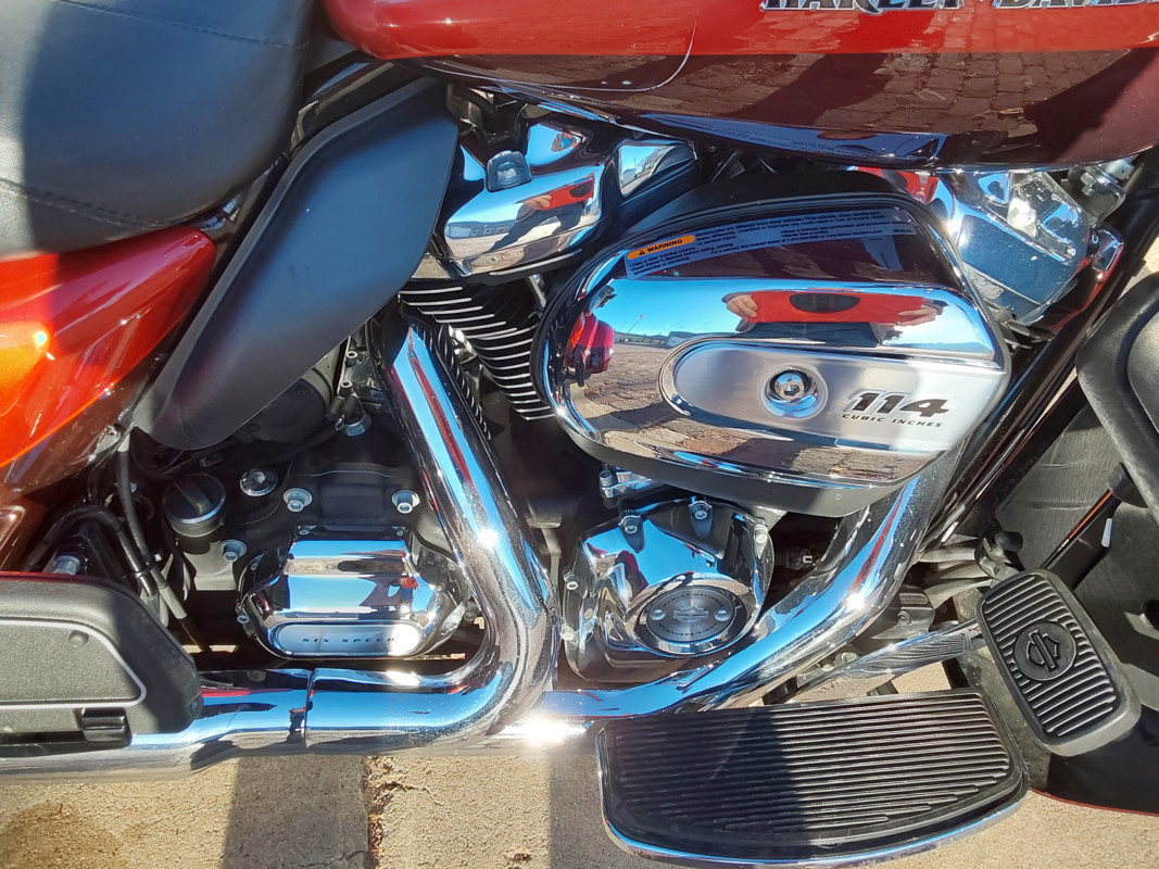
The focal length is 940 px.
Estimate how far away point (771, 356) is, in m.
0.547
